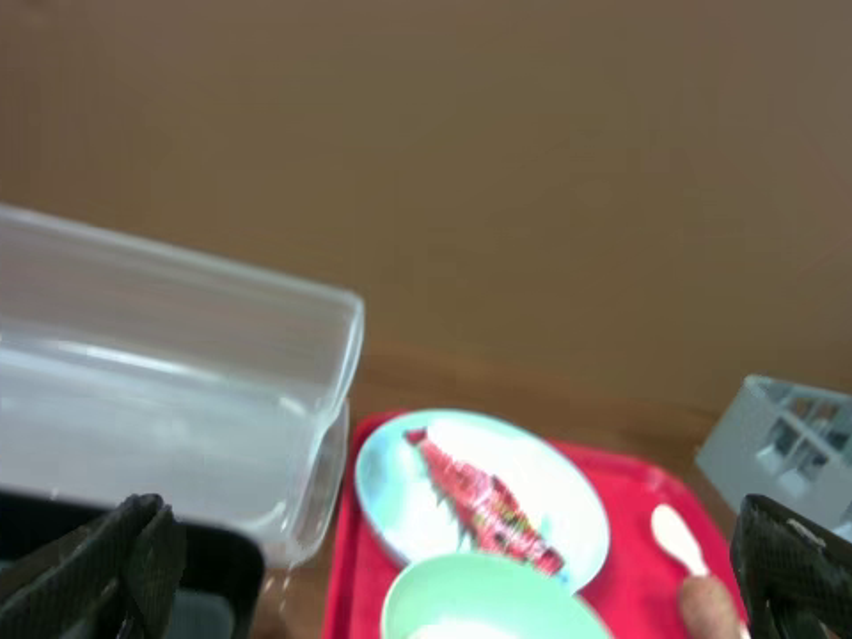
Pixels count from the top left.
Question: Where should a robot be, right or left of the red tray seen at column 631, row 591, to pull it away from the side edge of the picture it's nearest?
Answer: left

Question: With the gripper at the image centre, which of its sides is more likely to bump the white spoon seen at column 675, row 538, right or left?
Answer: right

